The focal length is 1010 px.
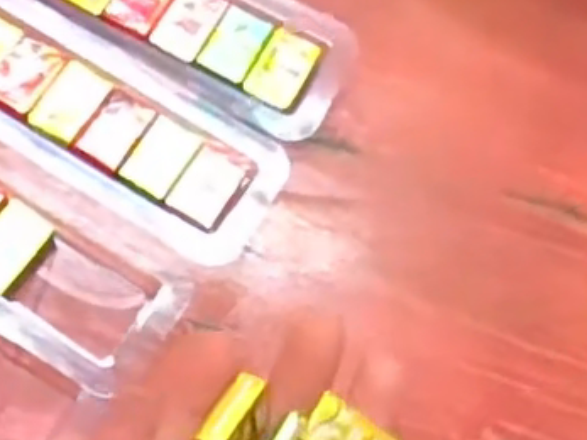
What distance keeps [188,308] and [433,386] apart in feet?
0.252

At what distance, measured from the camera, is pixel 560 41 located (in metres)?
0.361

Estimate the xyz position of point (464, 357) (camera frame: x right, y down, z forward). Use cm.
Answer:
(5.0, 4.2, 31.3)

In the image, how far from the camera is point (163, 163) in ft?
1.016

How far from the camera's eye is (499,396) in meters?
0.313

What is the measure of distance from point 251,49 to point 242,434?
132 mm

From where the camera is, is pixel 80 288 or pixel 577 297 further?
pixel 577 297

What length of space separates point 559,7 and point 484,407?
5.66 inches

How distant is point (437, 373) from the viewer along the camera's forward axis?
308 mm

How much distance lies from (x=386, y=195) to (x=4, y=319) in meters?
0.125

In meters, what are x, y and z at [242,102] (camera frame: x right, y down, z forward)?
(-0.017, -0.037, 0.322)

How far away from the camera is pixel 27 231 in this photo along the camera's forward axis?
29.5 cm

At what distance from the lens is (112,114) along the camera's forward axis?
0.312 metres

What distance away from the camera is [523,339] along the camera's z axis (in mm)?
322

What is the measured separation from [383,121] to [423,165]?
0.065ft

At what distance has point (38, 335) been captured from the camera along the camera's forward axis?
0.286m

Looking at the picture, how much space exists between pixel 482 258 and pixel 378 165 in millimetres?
43

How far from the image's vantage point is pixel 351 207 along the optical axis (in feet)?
1.054

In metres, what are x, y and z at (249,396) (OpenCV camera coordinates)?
(-0.011, 0.045, 0.254)
